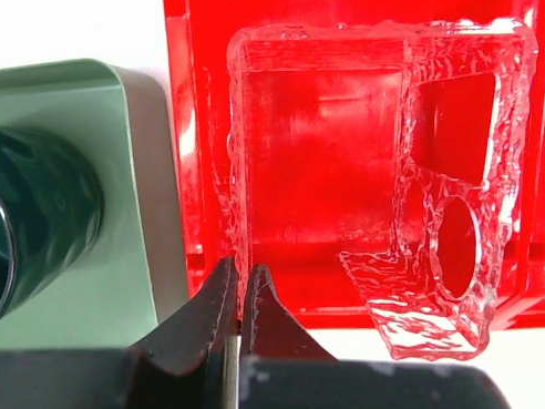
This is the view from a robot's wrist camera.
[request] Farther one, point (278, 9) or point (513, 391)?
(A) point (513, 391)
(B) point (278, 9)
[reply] A
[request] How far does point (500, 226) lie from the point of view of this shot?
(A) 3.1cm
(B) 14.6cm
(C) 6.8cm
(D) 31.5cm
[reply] B
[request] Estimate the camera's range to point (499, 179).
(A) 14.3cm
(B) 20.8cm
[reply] A
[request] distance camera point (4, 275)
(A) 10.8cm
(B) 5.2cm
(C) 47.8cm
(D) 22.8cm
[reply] D
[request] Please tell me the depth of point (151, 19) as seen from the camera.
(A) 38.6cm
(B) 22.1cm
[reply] B
